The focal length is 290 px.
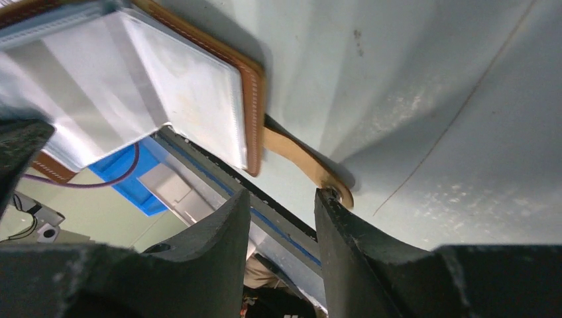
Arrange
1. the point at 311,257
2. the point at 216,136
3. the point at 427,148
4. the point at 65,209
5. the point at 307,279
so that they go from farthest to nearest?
the point at 65,209 > the point at 307,279 > the point at 311,257 > the point at 216,136 > the point at 427,148

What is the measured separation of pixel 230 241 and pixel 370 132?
0.192 feet

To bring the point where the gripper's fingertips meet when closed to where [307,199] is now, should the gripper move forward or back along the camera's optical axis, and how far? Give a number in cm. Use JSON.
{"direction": "forward", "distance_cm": 4.2}

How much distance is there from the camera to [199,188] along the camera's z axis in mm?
532

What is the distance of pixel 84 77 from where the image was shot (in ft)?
0.446

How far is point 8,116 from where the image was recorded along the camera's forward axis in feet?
0.417

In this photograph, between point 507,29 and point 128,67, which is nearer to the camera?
point 507,29

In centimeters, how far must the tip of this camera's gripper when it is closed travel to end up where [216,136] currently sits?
5.6

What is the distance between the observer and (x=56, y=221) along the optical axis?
81.0 cm

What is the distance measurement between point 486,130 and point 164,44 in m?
0.125

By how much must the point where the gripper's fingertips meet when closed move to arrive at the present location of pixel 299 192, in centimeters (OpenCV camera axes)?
(1.2, 0.4, 4.1)

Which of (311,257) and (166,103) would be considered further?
(311,257)

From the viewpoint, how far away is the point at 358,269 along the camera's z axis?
6.2 centimetres

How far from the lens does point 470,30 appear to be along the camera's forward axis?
2.17 inches

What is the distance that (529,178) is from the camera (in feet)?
0.230

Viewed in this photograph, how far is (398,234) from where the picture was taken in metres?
0.140

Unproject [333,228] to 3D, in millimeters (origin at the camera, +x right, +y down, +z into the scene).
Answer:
(16, 22, 93)

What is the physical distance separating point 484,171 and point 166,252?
8.6 centimetres

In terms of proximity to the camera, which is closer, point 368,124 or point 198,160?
point 368,124

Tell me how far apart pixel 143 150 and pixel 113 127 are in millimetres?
491

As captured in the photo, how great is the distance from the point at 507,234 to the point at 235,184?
0.796 ft

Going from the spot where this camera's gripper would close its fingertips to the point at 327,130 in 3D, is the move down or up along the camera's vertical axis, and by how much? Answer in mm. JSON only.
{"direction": "up", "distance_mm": 29}

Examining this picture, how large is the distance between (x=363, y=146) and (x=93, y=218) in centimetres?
153.7

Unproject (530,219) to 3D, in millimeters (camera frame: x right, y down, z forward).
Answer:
(69, 17, 79)

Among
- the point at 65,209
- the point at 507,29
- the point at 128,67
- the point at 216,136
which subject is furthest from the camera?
the point at 65,209

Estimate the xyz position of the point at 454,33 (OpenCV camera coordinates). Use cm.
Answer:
(3.5, -2.6, 5.7)

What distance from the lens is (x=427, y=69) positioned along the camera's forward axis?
6.7cm
